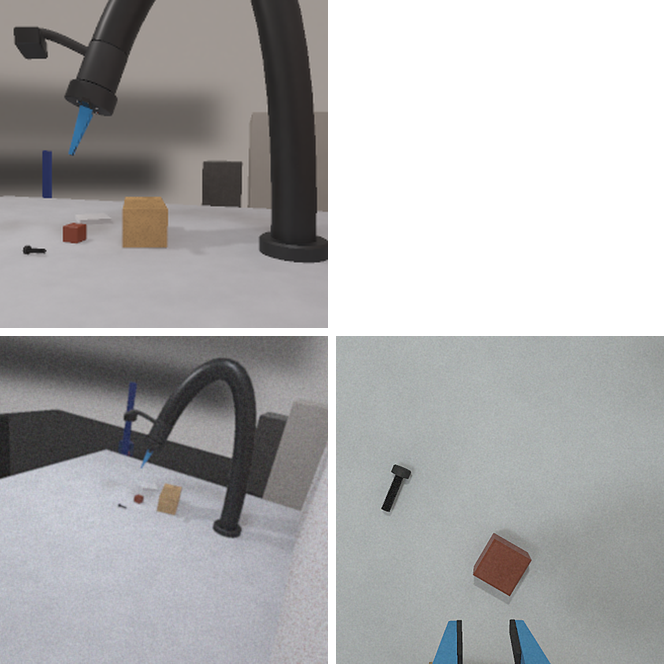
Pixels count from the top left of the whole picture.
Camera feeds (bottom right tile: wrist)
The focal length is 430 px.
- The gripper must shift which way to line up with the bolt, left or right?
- left
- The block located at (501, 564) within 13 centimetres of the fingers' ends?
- yep
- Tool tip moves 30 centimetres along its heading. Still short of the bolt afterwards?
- nope
